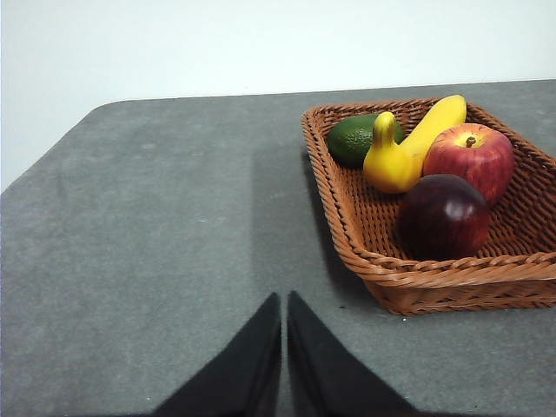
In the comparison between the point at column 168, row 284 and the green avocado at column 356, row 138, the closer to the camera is the point at column 168, row 284.
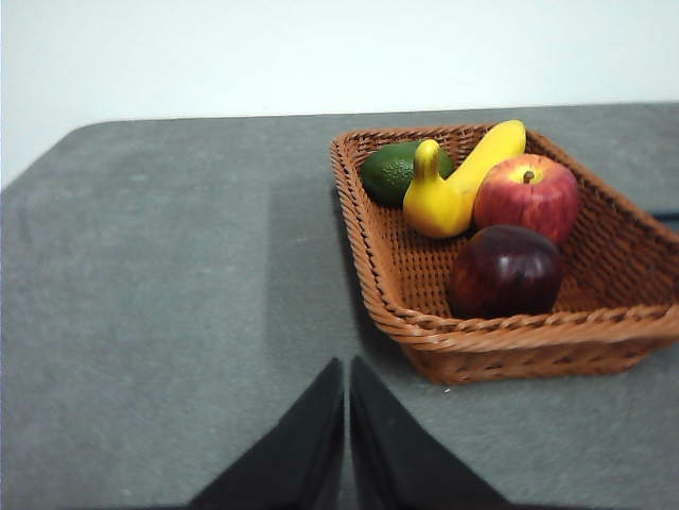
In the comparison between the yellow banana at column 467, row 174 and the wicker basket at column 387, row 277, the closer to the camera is the wicker basket.
